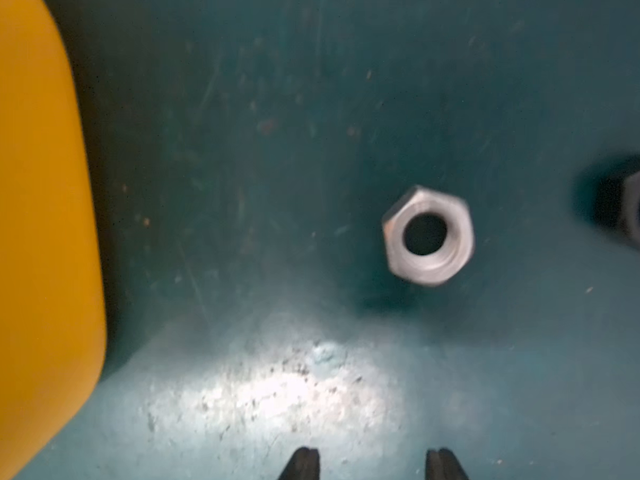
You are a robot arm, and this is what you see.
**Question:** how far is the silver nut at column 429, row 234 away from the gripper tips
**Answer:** 0.067 m

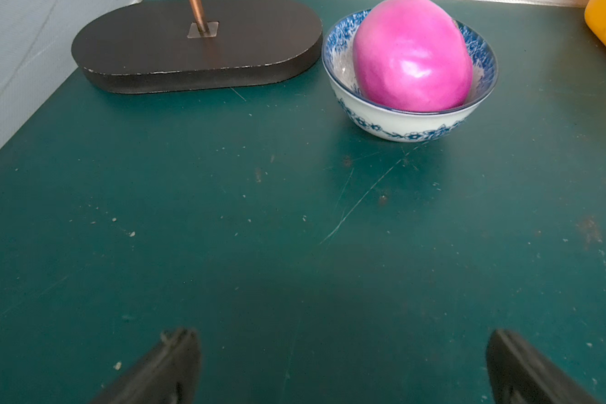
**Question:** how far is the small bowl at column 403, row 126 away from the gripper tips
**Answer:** 0.121 m

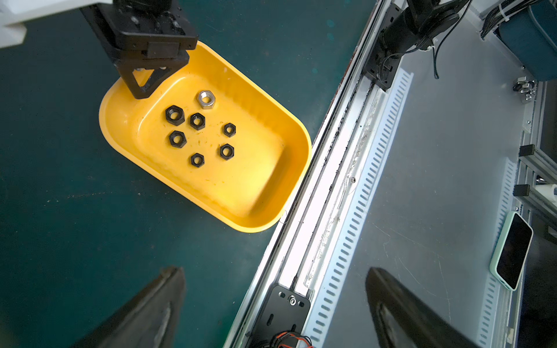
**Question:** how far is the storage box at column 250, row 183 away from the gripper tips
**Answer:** 0.218 m

